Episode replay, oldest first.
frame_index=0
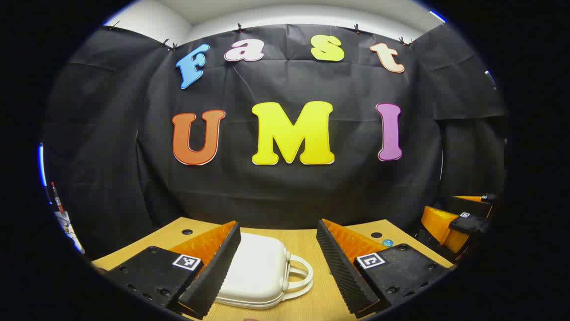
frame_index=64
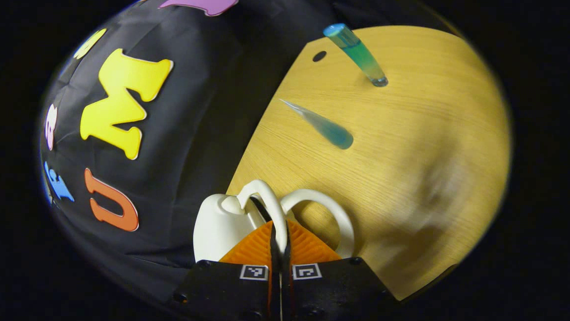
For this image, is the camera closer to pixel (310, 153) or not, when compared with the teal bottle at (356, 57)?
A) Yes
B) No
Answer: B) No
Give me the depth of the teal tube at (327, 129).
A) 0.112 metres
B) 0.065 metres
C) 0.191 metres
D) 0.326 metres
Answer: C) 0.191 metres
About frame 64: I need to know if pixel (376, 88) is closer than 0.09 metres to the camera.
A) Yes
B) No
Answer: B) No
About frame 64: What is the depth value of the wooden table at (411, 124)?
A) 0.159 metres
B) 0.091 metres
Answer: A) 0.159 metres
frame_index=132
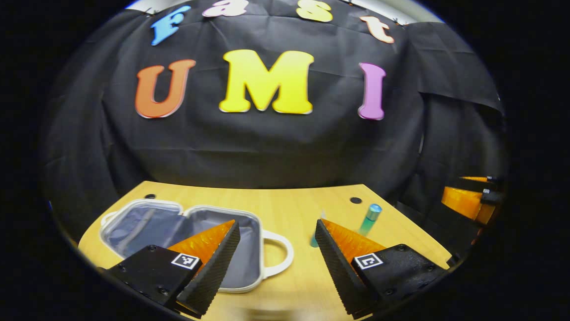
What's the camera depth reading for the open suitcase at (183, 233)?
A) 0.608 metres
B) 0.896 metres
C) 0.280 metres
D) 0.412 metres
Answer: C) 0.280 metres
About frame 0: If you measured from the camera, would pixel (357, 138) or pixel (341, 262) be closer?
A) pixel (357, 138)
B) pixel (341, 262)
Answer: B) pixel (341, 262)
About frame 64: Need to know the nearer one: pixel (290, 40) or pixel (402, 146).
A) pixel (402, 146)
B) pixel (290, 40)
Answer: A) pixel (402, 146)
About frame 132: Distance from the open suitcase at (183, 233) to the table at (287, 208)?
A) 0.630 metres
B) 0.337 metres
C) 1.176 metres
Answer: B) 0.337 metres
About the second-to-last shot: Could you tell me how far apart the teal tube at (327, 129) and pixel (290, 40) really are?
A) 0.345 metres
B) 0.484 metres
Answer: B) 0.484 metres
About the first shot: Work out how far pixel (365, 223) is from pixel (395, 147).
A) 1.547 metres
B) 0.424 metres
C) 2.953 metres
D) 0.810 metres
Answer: B) 0.424 metres
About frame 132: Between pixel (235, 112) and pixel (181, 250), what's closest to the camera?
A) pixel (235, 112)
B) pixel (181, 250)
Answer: B) pixel (181, 250)
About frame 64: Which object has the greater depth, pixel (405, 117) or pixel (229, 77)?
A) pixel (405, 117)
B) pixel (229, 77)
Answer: B) pixel (229, 77)
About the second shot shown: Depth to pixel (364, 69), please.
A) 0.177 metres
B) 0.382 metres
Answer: A) 0.177 metres
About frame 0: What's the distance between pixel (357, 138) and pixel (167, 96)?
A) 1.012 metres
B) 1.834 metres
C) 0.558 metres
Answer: A) 1.012 metres
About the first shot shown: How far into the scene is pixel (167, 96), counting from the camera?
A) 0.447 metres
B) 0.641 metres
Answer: B) 0.641 metres
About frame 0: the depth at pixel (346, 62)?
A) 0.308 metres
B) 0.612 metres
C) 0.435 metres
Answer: B) 0.612 metres
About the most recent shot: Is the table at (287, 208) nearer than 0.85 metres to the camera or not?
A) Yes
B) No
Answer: A) Yes
